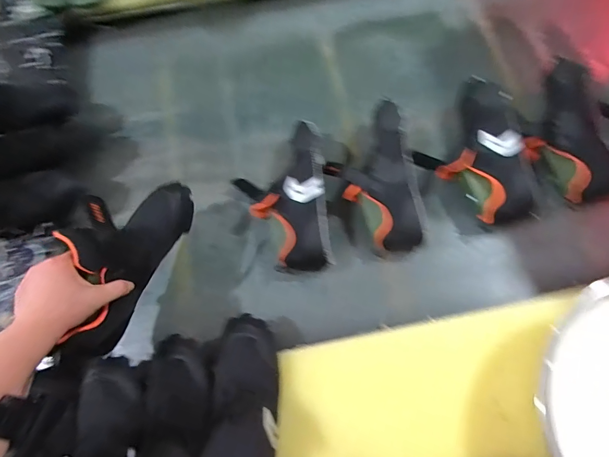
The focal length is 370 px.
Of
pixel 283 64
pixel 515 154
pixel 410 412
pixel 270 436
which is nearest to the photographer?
pixel 270 436

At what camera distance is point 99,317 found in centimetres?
47.5

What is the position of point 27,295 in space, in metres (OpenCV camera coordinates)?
(-0.318, 0.077, 0.421)

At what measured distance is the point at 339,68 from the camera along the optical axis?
771 millimetres

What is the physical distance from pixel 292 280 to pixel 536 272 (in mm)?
418

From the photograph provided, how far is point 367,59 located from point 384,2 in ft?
0.580

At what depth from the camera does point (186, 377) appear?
20.51 inches

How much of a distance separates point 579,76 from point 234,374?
0.762 metres

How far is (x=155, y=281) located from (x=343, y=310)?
33.1cm

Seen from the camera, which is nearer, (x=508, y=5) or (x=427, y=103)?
(x=427, y=103)

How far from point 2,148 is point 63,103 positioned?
154 millimetres

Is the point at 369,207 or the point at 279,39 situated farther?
the point at 279,39

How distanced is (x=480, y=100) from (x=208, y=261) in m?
0.564

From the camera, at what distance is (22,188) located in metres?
0.633

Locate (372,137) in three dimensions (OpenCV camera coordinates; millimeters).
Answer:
(124, -164, 667)

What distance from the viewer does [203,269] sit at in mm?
658

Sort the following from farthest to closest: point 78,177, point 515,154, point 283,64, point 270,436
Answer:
point 283,64 → point 78,177 → point 515,154 → point 270,436

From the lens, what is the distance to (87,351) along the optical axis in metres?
0.560

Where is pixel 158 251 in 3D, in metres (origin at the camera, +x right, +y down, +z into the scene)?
(-0.213, 0.034, 0.535)

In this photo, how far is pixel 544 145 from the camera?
655 mm

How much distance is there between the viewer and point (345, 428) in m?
0.533

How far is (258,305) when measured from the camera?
62.8 centimetres

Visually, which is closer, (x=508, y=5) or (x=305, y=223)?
(x=305, y=223)
